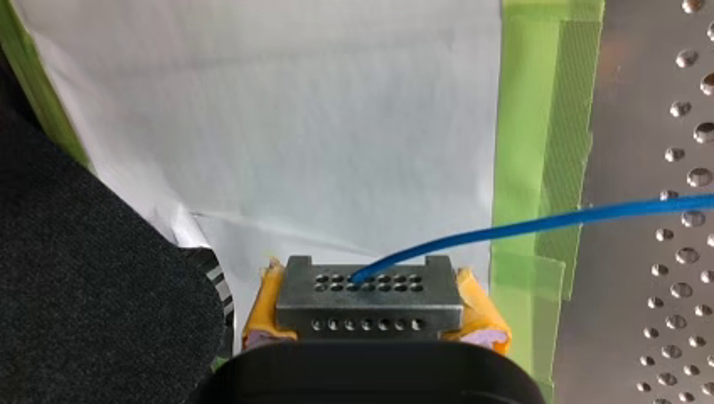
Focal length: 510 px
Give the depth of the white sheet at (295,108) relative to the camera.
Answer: ~12.6 inches
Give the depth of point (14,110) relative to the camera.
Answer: ~17.8 inches
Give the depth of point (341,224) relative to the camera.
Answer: ~13.8 inches
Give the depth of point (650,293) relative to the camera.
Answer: ~9.9 inches
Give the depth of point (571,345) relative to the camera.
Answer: ~11.5 inches
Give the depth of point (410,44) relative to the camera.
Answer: ~9.9 inches
